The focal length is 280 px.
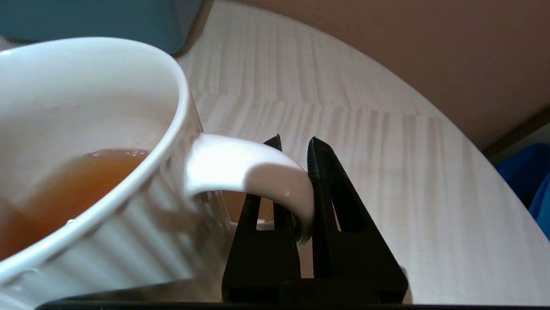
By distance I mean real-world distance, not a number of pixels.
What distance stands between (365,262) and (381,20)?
304 mm

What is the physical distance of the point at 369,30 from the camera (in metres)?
0.31

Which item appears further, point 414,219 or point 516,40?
point 516,40

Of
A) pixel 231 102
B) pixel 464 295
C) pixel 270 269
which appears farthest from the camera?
pixel 231 102

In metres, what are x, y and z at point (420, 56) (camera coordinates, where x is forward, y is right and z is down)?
(0.333, 0.174, -0.121)

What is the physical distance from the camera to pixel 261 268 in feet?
0.23

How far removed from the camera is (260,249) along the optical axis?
0.251 feet

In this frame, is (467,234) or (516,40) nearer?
(467,234)

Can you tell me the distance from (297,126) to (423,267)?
119mm

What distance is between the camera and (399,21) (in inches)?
11.73

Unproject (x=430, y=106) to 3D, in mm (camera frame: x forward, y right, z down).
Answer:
(222, 125, -40)

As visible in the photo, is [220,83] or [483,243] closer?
[483,243]

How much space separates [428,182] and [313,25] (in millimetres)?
223

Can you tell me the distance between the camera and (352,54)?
0.833 feet

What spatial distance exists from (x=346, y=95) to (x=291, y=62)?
57mm

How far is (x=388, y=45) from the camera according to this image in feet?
1.07

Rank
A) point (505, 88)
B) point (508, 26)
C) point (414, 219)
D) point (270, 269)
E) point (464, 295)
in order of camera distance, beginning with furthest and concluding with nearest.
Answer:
point (505, 88)
point (508, 26)
point (414, 219)
point (464, 295)
point (270, 269)

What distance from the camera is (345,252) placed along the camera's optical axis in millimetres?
73

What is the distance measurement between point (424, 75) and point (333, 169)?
1.080ft

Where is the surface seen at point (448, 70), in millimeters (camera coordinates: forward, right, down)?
(346, 217, -108)

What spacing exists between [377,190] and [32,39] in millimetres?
310

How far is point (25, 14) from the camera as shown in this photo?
21.6 cm

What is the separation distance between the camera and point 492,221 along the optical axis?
16.8cm
